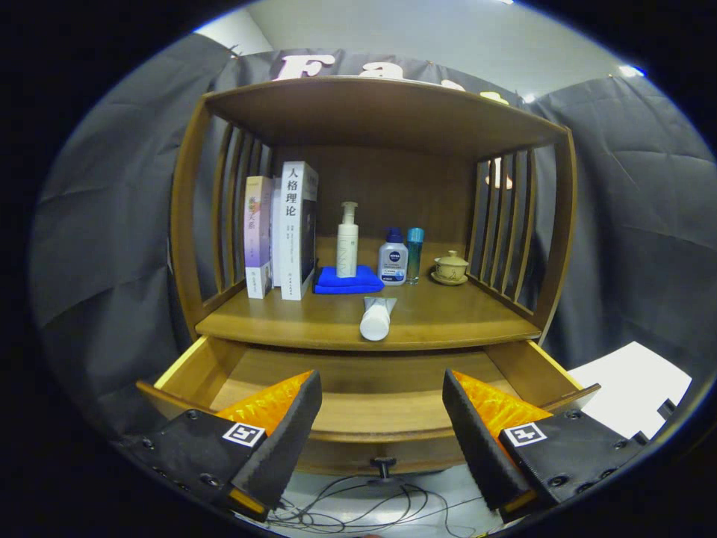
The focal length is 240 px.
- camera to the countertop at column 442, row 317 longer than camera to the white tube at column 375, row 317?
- Yes.
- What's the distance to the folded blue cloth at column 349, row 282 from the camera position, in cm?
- Roughly 47.2 cm.
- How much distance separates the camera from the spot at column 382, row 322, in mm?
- Roughly 287 mm.
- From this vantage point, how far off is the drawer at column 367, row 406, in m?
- Roughly 0.300 m.
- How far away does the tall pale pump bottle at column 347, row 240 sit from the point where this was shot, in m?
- Roughly 0.510 m.
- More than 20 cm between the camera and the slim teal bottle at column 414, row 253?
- Yes.
